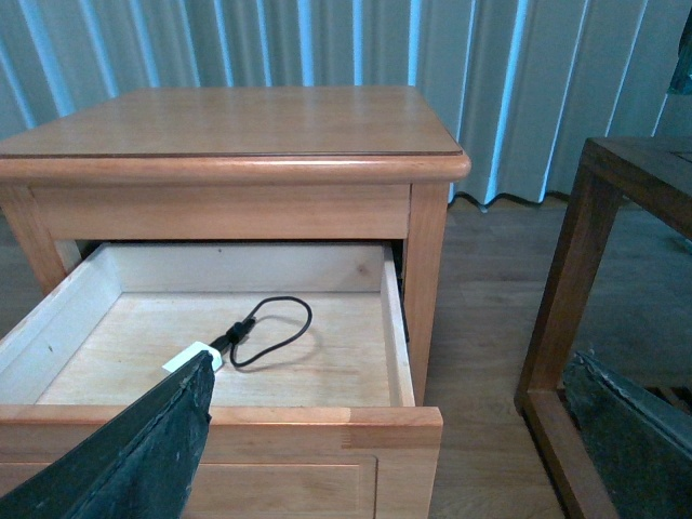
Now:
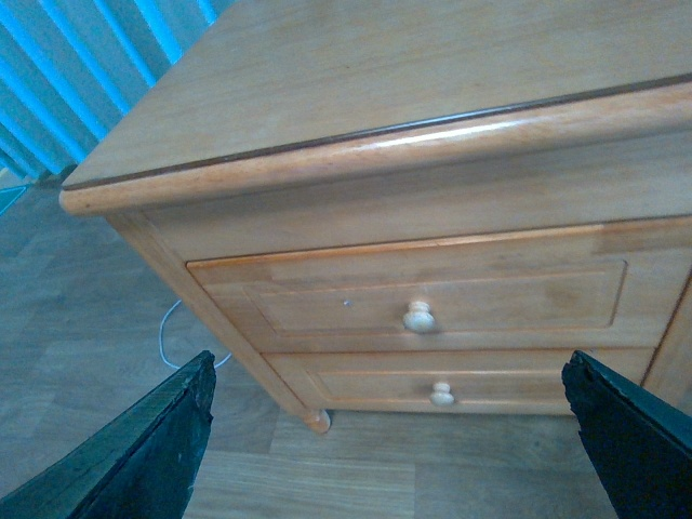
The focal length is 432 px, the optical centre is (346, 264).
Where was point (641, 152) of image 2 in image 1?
[361, 194]
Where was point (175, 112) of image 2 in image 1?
[77, 132]
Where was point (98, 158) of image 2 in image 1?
[5, 145]
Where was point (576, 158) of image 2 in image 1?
[329, 192]
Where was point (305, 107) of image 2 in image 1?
[176, 142]
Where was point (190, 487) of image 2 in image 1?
on the gripper
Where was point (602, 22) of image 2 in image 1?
[354, 133]
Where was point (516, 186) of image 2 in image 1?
[298, 206]
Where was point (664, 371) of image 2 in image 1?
hidden
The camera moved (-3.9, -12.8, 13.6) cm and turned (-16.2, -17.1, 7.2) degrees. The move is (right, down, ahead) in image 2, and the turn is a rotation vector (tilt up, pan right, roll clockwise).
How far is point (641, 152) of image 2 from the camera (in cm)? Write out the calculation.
Same point in image 1: (361, 194)
Lens distortion: small
Corrected for the turn = (361, 194) rotated by (16.2, 17.1, -7.2) degrees = (485, 39)
Parallax in x = 485 − 641 = -156 px
Pixels from centre = 485 − 346 = 139 px
Depth = (focal length × move right − pixels from centre × move ahead) / parallax = (432 × (-3.9) − 139 × 13.6) / (-156) = (-1684.8 − 1890.4) / (-156) = -3575.2 / (-156) = 22.9 cm
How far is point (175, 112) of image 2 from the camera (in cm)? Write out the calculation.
Same point in image 1: (77, 132)
Lens distortion: small
Corrected for the turn = (77, 132) rotated by (16.2, 17.1, -7.2) degrees = (191, 40)
Parallax in y = 40 − 112 = -72 px
Pixels from centre = 40 − 264 = -224 px
Depth = (focal length × move down − pixels from centre × move ahead) / parallax = (432 × (-12.8) − (-224) × 13.6) / (-72) = (-5529.6 − (-3046.4)) / (-72) = -2483.2 / (-72) = 34.5 cm
